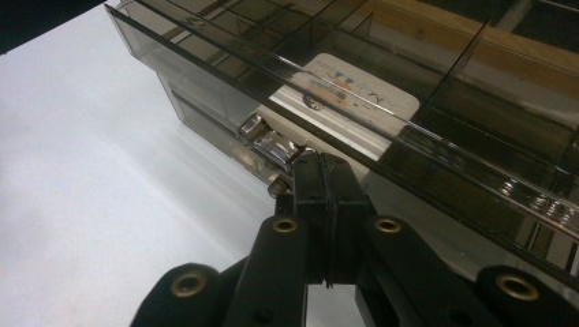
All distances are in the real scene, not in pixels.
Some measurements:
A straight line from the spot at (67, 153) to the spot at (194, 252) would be 13.2 centimeters long.
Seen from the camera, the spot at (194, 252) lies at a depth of 18.0 centimeters.
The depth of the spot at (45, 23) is 35.6 centimeters.
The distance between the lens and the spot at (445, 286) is 5.3 centimeters.
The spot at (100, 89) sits 25.6 centimeters from the camera.
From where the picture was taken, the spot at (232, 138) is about 18.5 centimeters away.
